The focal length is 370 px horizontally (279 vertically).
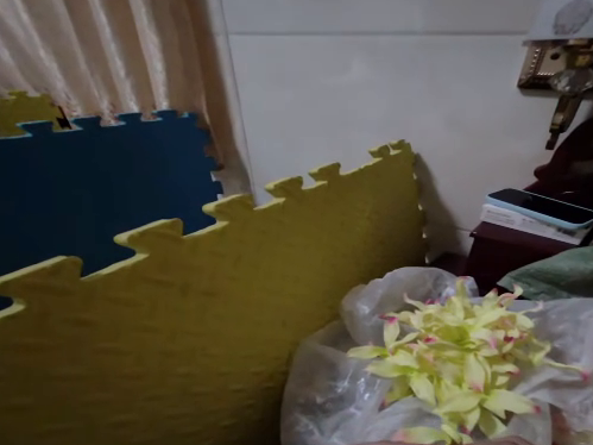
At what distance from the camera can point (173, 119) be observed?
924 millimetres

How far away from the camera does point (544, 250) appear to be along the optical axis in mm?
484

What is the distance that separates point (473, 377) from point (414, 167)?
0.52 metres

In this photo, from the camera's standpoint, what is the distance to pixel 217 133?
3.368ft

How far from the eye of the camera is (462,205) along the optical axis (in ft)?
2.24

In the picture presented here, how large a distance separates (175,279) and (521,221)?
18.59 inches

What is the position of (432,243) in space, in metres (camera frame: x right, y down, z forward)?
(0.291, 0.060, 0.759)

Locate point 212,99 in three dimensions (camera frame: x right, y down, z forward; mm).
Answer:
(-180, -363, 974)

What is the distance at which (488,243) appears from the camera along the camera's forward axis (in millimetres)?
531

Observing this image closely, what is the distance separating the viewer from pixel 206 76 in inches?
37.09

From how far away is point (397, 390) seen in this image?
354 millimetres

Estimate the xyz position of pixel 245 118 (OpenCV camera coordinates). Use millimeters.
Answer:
(-106, -311, 962)

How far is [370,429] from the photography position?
31.1 centimetres

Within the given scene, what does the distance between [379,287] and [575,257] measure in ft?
0.85

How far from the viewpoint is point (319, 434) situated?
1.024 feet

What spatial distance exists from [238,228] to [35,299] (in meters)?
0.17
